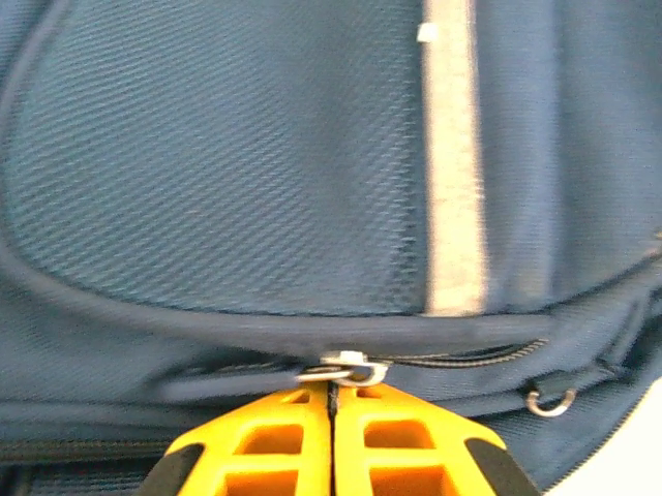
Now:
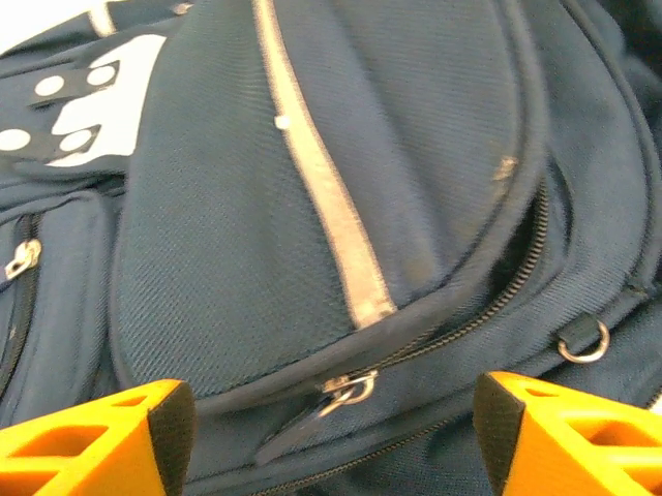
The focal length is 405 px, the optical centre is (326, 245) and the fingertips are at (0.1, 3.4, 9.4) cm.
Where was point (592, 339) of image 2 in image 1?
[556, 396]
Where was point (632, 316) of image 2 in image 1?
[597, 388]
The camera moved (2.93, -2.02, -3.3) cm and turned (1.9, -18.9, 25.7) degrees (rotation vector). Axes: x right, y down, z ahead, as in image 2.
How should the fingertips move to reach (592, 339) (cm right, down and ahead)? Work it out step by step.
Same point in image 1: (556, 396)
Lens distortion: small
With the camera's turn undone = (556, 396) rotated by (-1.9, 18.9, -25.7) degrees = (855, 273)
Disparity in x = 855 - 592 = 263 px
Pixels from centre = 855 - 326 = 529 px
Depth = (focal length · move right - pixels from centre · move ahead) / disparity = (405 · 2.93 - 529 · (-3.3)) / 263 = (1186.65 - (-1745.7)) / 263 = 2932.35 / 263 = 11.1 cm
Right of the camera = (x - centre x) · depth / focal length = (592 - 326) · 11.1 / 405 = 7.3 cm
Down from the camera = (y - centre y) · depth / focal length = (339 - 245) · 11.1 / 405 = 2.6 cm
From the fingertips = (right, down, depth) - fingertips = (7.3, 2.6, 11.1) - (0.1, 3.4, 9.4) = (7.2, -0.8, 1.7) cm
Between the fingers? no
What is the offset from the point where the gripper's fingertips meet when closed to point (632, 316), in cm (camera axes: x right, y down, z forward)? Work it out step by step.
Same point in image 1: (597, 388)
Lens distortion: small
With the camera's turn undone = (597, 388) rotated by (-1.9, 18.9, -25.7) degrees = (921, 239)
Disparity in x = 921 - 632 = 289 px
Pixels from centre = 921 - 326 = 595 px
Depth = (focal length · move right - pixels from centre · move ahead) / disparity = (405 · 2.93 - 595 · (-3.3)) / 289 = (1186.65 - (-1963.5)) / 289 = 3150.15 / 289 = 10.9 cm
Right of the camera ≈ 8.4 cm
Down from the camera ≈ 2.0 cm
From the fingertips = (right, down, depth) - fingertips = (8.4, 2.0, 10.9) - (0.1, 3.4, 9.4) = (8.3, -1.4, 1.5) cm
Between the fingers? no
